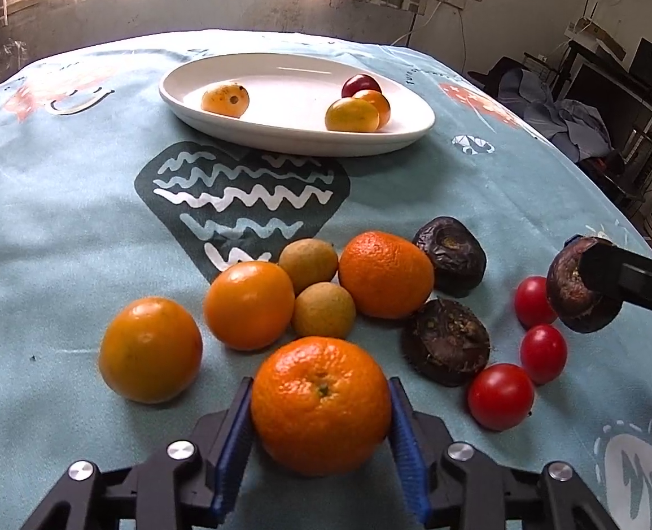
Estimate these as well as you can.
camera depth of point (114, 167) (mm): 203
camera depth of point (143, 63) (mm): 338
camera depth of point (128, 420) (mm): 107
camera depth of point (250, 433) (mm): 97
